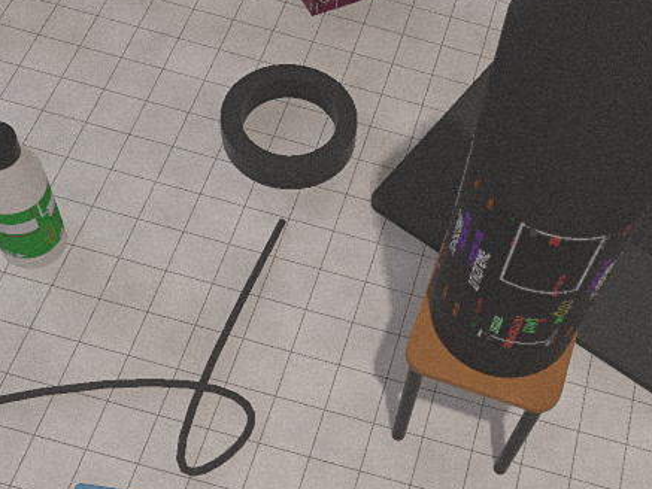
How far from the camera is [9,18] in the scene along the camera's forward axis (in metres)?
0.866

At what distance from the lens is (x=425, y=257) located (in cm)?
76.2

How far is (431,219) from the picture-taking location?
0.766m

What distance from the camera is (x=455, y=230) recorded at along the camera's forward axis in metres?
0.491

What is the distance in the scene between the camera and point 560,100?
0.361 m

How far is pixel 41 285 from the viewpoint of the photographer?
2.425 ft

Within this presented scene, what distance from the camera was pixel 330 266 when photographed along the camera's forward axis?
755 millimetres

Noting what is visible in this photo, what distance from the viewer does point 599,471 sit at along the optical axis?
67.8 cm

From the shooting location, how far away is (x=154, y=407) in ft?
2.277
